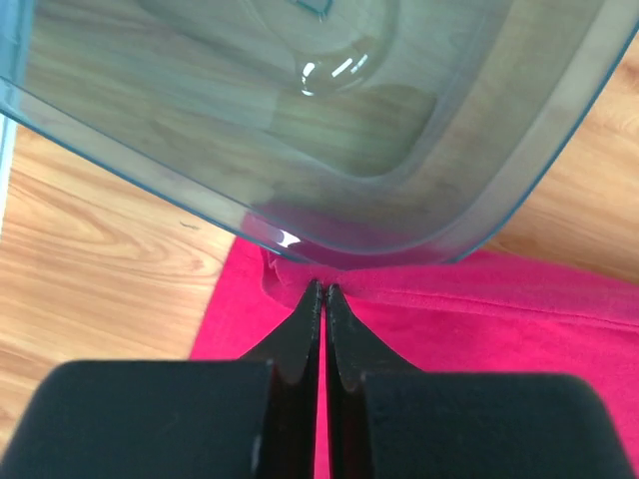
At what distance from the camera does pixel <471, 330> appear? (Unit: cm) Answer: 25.9 cm
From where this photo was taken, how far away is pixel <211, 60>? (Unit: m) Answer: 0.244 m
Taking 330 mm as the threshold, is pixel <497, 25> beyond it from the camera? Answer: Nope
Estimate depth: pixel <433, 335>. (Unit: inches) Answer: 10.2 in
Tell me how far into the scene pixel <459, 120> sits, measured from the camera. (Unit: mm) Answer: 244 mm
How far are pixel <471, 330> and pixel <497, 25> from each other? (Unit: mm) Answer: 193 mm
